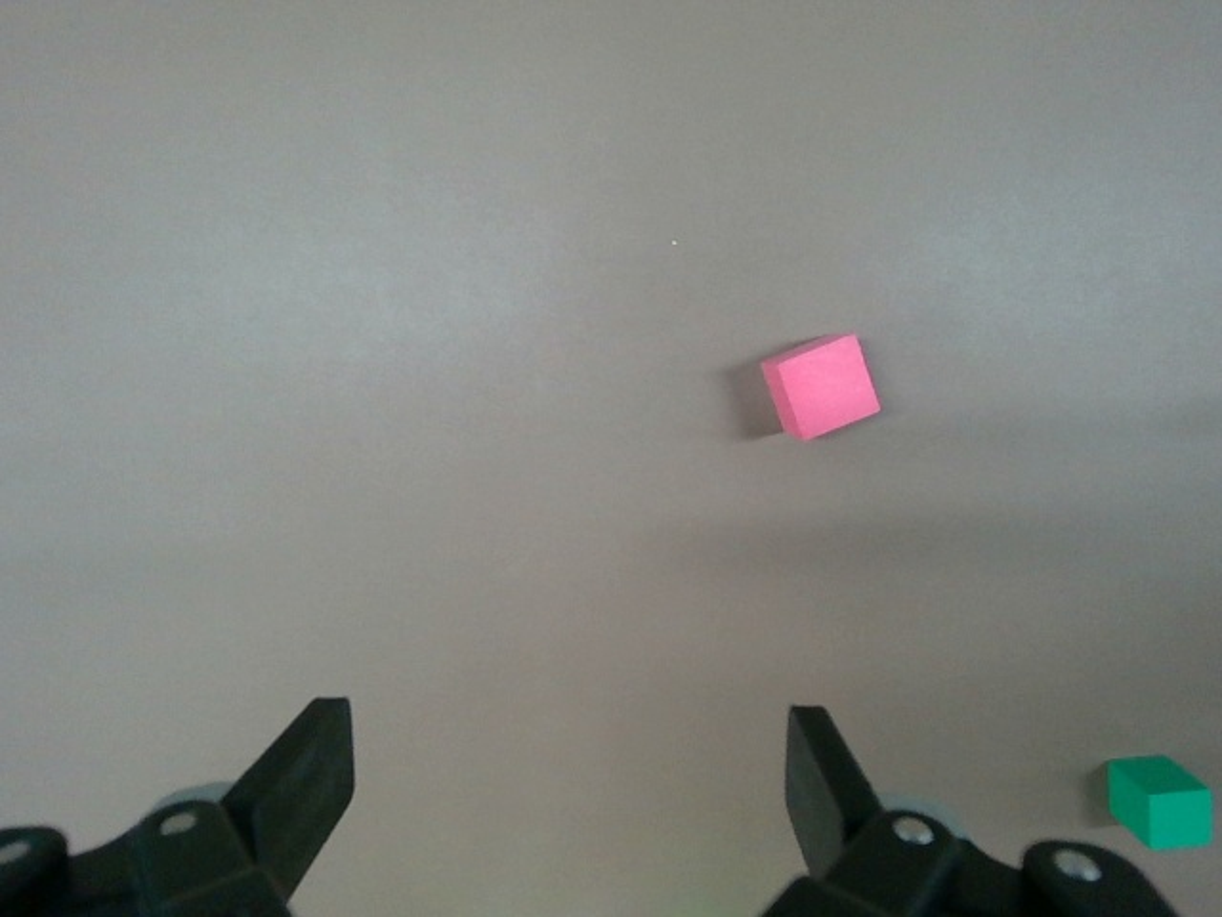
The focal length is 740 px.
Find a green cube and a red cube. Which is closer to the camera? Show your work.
Green cube: at (1159, 799), depth: about 58.6 cm
Red cube: at (820, 388), depth: about 53.0 cm
Comparison: 53.0 < 58.6
Closer: red cube
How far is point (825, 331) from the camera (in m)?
0.579
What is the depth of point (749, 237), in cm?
56.8
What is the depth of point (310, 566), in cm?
60.9
